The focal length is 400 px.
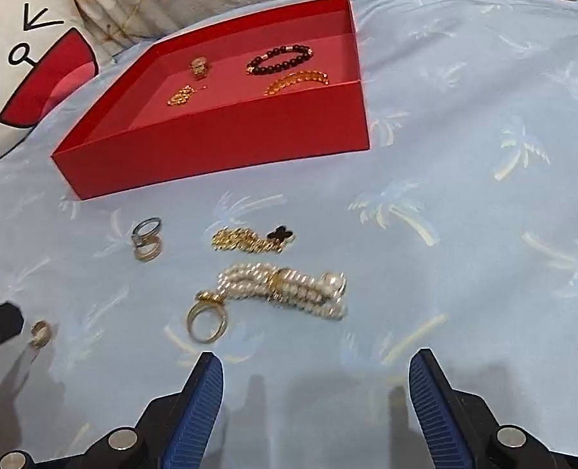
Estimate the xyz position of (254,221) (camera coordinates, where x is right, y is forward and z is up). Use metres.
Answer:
(-0.019, 0.226, 0.007)

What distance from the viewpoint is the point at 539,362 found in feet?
0.414

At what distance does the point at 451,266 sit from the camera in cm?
17.1

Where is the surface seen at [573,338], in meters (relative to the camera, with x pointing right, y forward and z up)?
(0.115, 0.127, -0.041)

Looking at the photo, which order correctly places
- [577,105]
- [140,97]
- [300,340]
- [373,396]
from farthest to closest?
[140,97], [577,105], [300,340], [373,396]

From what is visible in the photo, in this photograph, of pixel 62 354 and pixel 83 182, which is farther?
pixel 83 182

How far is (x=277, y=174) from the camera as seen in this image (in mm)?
254

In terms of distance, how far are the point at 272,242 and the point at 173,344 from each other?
0.237ft

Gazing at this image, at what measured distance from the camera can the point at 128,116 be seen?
0.381 meters

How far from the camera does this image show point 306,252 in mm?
200

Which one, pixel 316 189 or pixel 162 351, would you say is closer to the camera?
pixel 162 351

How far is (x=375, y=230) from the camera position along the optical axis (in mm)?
198

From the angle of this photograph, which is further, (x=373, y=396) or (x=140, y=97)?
(x=140, y=97)

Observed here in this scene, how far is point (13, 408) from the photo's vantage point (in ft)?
0.558

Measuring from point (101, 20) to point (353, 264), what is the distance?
68.4 cm

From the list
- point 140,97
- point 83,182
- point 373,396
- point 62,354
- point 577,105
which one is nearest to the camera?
point 373,396

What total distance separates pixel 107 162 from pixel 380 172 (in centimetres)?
19.5

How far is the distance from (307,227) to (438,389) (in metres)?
0.133

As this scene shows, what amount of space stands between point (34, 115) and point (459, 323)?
2.030 ft

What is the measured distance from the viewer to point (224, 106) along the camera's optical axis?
0.770 feet

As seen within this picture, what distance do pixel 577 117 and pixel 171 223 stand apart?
28.8 cm

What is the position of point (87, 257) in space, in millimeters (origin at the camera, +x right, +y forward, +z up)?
(-136, 245, -14)

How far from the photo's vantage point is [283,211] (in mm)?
226
